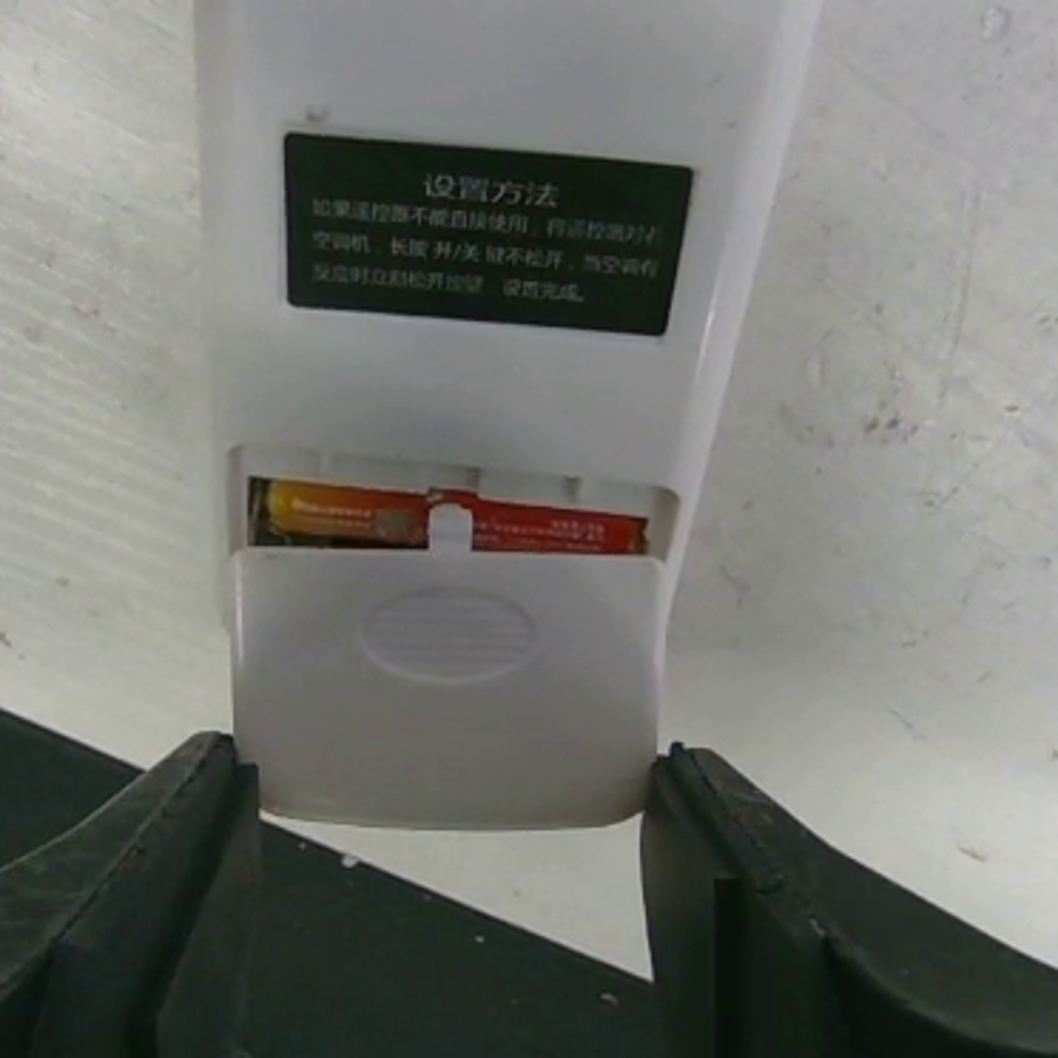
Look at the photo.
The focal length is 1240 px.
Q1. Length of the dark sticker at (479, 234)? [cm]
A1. The longest side of the dark sticker at (479, 234) is approximately 3.7 centimeters.

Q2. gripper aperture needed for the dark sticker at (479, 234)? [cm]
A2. From the image, the width of the dark sticker at (479, 234) is estimated at 1.6 centimeters.

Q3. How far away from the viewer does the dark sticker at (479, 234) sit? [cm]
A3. The distance between the camera and the dark sticker at (479, 234) comes out to 11.5 centimeters.

